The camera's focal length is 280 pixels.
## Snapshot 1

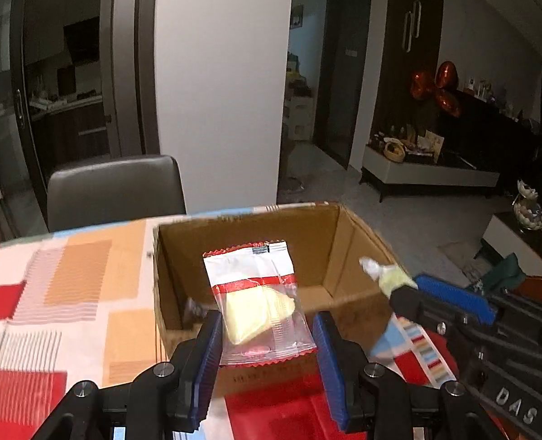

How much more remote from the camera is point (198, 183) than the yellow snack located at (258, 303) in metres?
1.27
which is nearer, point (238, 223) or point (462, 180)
point (238, 223)
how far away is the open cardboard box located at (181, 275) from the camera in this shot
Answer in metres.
0.33
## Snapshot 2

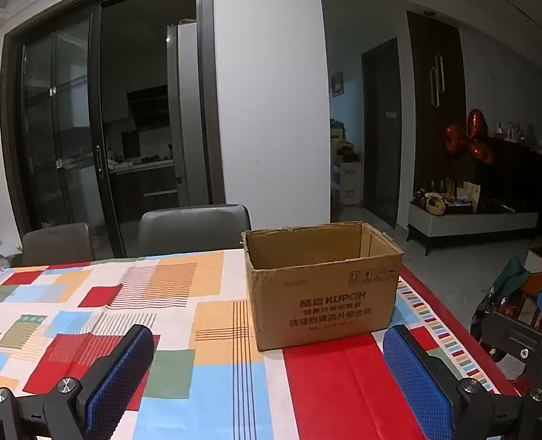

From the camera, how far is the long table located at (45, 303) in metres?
0.54
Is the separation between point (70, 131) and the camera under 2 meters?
Yes.
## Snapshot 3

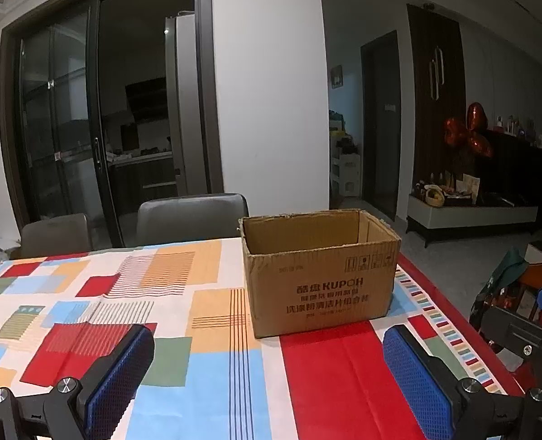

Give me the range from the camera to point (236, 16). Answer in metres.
1.21
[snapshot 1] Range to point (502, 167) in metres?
2.69
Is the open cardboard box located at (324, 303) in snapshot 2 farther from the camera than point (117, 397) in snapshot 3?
Yes.
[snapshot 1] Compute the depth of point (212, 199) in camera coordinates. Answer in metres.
1.47
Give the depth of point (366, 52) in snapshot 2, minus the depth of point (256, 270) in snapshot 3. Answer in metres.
2.58
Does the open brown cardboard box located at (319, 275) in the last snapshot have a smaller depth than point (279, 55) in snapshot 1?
Yes.
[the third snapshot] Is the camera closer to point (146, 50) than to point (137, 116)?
Yes.
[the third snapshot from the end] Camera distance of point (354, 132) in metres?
2.69
